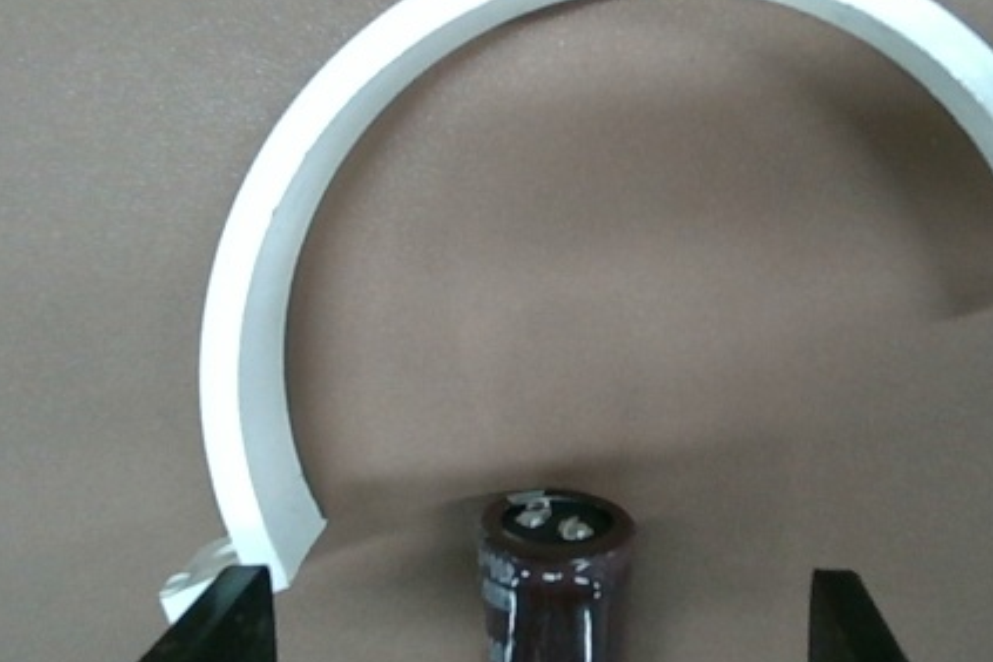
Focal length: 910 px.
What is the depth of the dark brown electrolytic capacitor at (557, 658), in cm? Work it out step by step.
Physical size ~ 2.5 cm
Edge pixels: (487, 657), (623, 660)
Size in pixels = sqrt((623 - 487)**2 + (660 - 657)**2) = 136 px
Distance = focal length * physical size / size in pixels = 910 * 2.5 / 136 = 16.7 cm
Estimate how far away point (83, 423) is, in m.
0.186
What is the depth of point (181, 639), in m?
0.124
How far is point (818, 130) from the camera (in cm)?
17.1
